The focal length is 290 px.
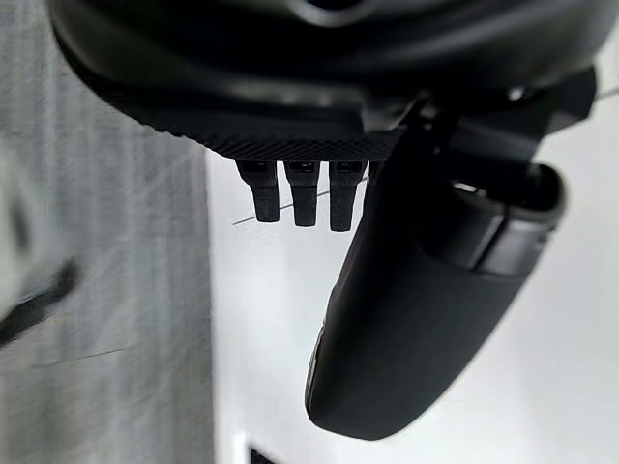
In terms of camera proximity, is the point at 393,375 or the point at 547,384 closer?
the point at 393,375

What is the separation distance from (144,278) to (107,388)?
19.7 centimetres

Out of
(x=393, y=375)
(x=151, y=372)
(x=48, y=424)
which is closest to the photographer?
(x=393, y=375)

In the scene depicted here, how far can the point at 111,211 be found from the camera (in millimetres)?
543

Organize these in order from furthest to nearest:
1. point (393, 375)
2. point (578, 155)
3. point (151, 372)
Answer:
point (151, 372) > point (578, 155) > point (393, 375)

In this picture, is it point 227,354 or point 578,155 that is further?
point 227,354

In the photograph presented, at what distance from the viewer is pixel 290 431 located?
447 millimetres

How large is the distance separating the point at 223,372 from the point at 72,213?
40.7cm

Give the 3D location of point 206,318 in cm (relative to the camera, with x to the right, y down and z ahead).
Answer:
(-25.5, 15.9, 63.6)

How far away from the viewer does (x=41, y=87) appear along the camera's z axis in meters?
0.49

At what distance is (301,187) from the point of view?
0.13 m

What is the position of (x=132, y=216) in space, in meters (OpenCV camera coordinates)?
(-0.371, -0.058, 0.564)

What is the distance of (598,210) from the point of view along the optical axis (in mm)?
198

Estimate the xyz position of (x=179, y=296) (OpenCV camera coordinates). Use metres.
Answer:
(-0.299, 0.105, 0.604)

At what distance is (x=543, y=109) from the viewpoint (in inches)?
1.78

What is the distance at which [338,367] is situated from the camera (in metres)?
0.06

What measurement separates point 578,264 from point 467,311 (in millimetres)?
222

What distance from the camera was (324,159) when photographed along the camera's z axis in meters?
0.08

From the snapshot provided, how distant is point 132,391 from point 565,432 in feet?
2.07

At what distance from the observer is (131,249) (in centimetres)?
55.7

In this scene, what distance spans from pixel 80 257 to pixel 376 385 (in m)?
0.62

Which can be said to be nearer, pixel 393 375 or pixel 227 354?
pixel 393 375

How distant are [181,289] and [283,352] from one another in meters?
0.29
